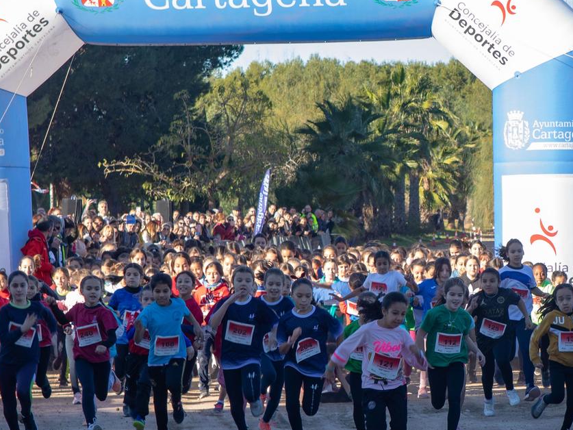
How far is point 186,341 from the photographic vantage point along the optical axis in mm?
11306

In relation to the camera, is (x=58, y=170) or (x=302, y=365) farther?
(x=58, y=170)

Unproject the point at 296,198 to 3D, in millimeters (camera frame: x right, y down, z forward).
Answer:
(281, -445, 35192)

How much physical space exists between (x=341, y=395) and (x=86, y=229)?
40.9ft

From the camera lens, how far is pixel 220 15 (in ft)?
50.2

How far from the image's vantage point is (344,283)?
14792mm

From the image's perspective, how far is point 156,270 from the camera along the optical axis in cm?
1338

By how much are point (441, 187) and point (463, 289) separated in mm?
31785

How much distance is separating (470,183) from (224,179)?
370 inches

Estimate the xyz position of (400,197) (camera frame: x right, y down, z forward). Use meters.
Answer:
(3.87, -0.60, 43.45)

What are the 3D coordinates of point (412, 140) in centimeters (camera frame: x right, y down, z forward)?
(384, -227, 3911)

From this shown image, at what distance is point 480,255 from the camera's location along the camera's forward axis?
16.8 meters

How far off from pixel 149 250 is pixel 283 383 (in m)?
5.46

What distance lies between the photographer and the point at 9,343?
35.1ft

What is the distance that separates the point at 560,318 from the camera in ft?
38.0

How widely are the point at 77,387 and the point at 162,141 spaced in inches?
904

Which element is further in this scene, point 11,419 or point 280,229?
point 280,229

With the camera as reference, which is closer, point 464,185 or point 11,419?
point 11,419

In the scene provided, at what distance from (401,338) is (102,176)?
28715 millimetres

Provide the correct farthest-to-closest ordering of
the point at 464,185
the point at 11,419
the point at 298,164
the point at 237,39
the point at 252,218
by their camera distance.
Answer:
the point at 464,185
the point at 298,164
the point at 252,218
the point at 237,39
the point at 11,419

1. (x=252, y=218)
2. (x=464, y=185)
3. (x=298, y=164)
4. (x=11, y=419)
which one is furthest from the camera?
(x=464, y=185)

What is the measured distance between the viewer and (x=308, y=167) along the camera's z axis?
35.1 m

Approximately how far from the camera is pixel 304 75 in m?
75.6
